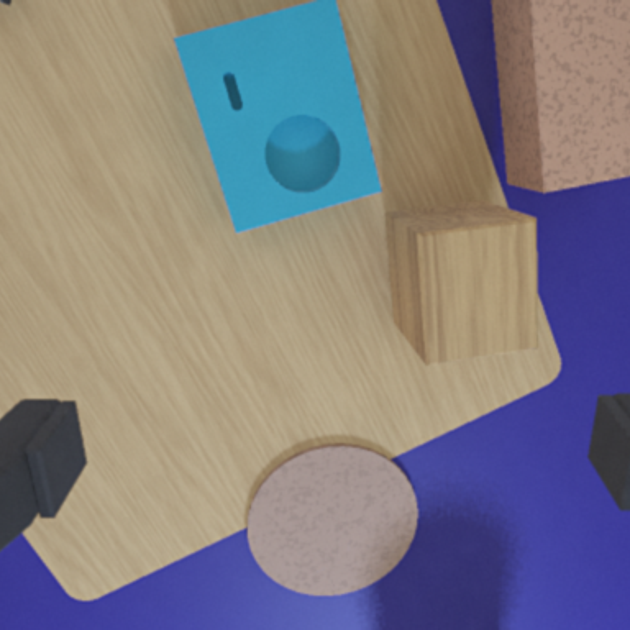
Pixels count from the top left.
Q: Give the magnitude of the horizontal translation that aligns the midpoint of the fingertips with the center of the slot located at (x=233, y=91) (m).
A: 0.064 m
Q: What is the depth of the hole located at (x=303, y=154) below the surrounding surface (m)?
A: 0.010 m
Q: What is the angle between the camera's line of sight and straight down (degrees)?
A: 18°
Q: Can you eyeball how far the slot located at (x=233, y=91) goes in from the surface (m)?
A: 0.008 m
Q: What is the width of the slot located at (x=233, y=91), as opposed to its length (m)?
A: 0.005 m
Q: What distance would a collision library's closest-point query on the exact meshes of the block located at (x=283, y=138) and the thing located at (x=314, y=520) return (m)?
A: 0.127 m
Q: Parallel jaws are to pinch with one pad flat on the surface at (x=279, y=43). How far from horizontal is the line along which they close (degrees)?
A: 90°
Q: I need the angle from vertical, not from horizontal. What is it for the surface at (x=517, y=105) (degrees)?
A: 0°
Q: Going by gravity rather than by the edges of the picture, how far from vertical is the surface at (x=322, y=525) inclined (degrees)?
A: 90°
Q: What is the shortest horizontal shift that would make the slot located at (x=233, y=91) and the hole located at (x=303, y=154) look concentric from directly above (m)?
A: 0.039 m
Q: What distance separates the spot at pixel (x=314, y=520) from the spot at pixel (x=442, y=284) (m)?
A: 0.168 m
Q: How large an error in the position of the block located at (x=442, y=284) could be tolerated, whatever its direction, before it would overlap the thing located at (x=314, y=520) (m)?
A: 0.072 m
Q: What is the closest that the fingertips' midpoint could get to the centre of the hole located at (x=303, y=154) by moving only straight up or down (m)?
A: 0.037 m
